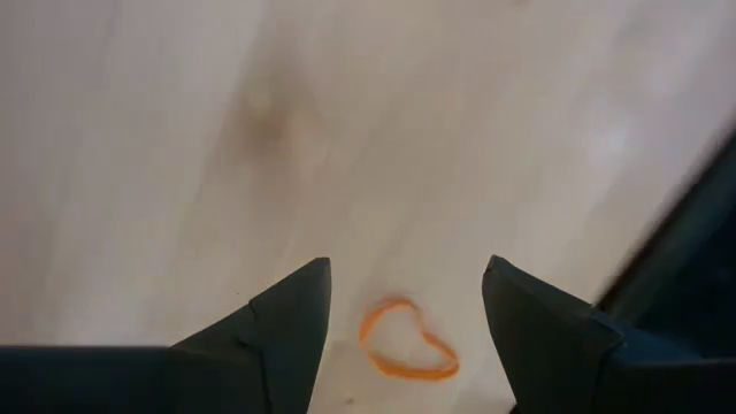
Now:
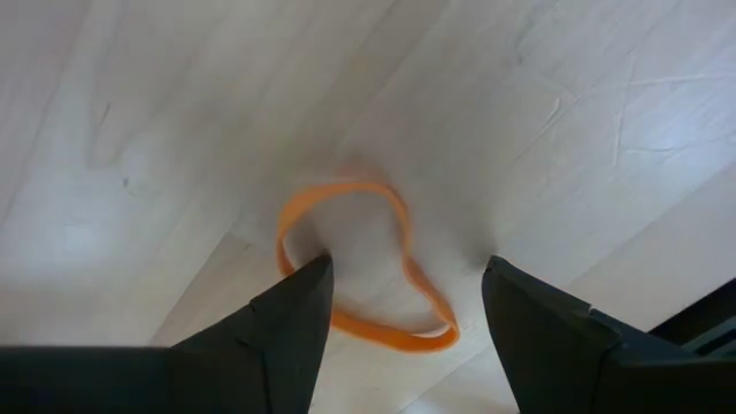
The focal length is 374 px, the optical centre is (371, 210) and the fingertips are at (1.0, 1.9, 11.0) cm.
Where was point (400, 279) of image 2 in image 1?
[422, 344]
